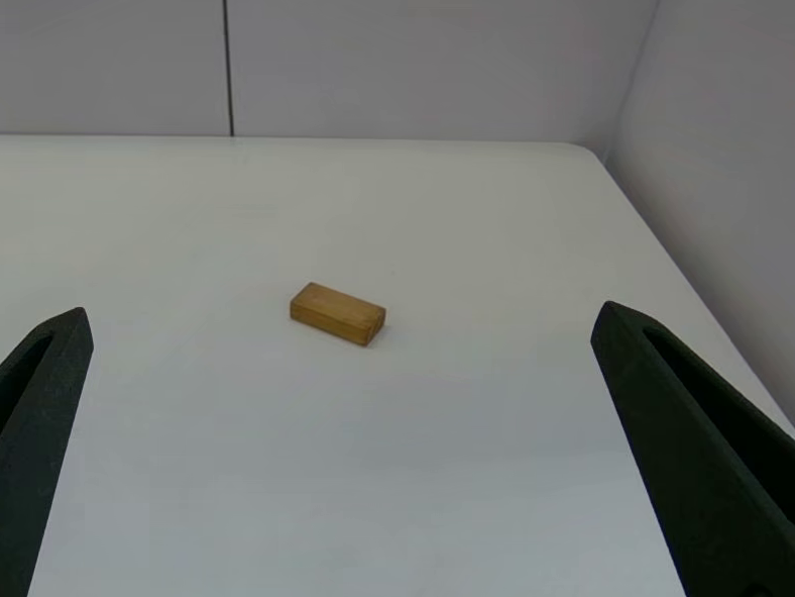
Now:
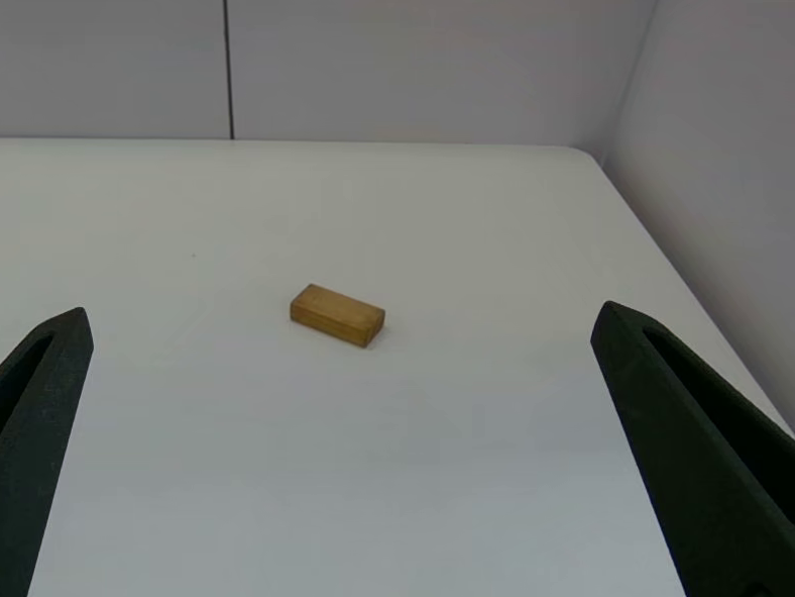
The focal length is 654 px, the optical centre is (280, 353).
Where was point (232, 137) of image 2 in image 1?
[232, 134]
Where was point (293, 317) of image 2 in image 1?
[292, 316]
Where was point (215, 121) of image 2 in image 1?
[212, 117]
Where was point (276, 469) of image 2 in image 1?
[276, 469]
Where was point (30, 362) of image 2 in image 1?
on the gripper
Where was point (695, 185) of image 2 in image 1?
[698, 183]
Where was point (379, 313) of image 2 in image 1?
[380, 312]
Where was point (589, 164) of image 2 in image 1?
[591, 161]
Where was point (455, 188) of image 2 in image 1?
[456, 185]
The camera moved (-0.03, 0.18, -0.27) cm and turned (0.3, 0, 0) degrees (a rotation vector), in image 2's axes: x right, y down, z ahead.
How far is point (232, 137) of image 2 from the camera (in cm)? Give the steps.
Same point in image 1: (232, 134)
Lens distortion: small
Corrected for the turn = (232, 134) rotated by (-0.3, 0, 0) degrees = (232, 138)
Disparity in y = 138 − 137 = 1 px, too small to triangulate
Estimated depth ≈ 68.8 cm
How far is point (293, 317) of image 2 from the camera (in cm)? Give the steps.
Same point in image 1: (292, 316)
Lens distortion: small
Corrected for the turn = (292, 316) rotated by (-0.3, 0, 0) degrees = (292, 319)
Disparity in y = 319 − 317 = 2 px, too small to triangulate
Estimated depth ≈ 45.0 cm
